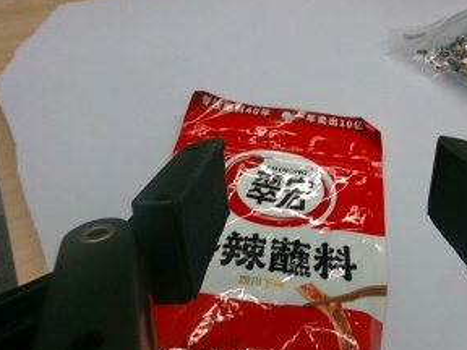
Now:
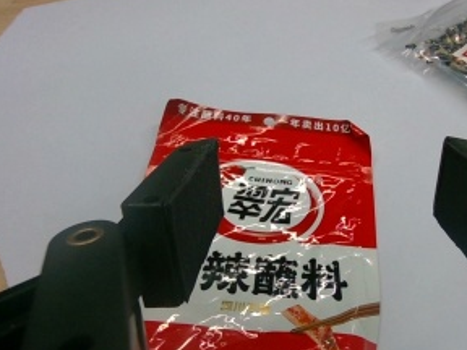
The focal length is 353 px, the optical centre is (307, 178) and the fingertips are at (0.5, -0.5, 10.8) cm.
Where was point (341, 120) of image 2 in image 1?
[354, 117]
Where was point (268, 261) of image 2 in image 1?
[283, 243]
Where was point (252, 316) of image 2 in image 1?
[267, 290]
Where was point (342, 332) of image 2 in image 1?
[352, 309]
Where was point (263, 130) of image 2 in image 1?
[281, 123]
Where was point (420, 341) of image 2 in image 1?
[424, 323]
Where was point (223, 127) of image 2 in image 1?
[243, 119]
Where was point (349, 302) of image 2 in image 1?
[358, 282]
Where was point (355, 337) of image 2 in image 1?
[364, 314]
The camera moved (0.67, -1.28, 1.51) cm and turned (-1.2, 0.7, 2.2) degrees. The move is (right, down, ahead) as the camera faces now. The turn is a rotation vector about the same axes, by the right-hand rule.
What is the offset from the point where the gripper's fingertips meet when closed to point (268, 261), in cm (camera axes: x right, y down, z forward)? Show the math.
Match in image 1: (283, 243)
Lens distortion: small
Without the rotation = (283, 243) rotated by (1.2, -0.7, -2.2) degrees = (281, 236)
Shift in y = 236 - 261 = -25 px
Pixels from centre = 236 - 178 = 58 px
Depth = (focal length * move down - pixels from centre * move ahead) / shift = (353 * (-1.28) - 58 * 1.51) / (-25) = (-451.84 - 87.58) / (-25) = -539.42 / (-25) = 21.6 cm
Right of the camera = (x - centre x) * depth / focal length = (268 - 307) * 21.6 / 353 = -2.4 cm
Down from the camera = (y - centre y) * depth / focal length = (261 - 178) * 21.6 / 353 = 5.1 cm
From the fingertips = (right, down, depth) - fingertips = (-2.4, 5.1, 21.6) - (0.5, -0.5, 10.8) = (-2.9, 5.6, 10.8) cm
Would closing now pinch that exact spot? no
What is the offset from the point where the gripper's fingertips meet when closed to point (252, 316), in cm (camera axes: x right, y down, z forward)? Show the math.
Match in image 1: (267, 290)
Lens distortion: small
Without the rotation = (267, 290) rotated by (1.2, -0.7, -2.2) degrees = (267, 284)
Shift in y = 284 - 316 = -32 px
Pixels from centre = 284 - 178 = 106 px
Depth = (focal length * move down - pixels from centre * move ahead) / shift = (353 * (-1.28) - 106 * 1.51) / (-32) = (-451.84 - 160.06) / (-32) = -611.9 / (-32) = 19.1 cm
Right of the camera = (x - centre x) * depth / focal length = (252 - 307) * 19.1 / 353 = -3.0 cm
Down from the camera = (y - centre y) * depth / focal length = (316 - 178) * 19.1 / 353 = 7.5 cm
From the fingertips = (right, down, depth) - fingertips = (-3.0, 7.5, 19.1) - (0.5, -0.5, 10.8) = (-3.5, 8.0, 8.3) cm
Would closing now pinch that exact spot? no
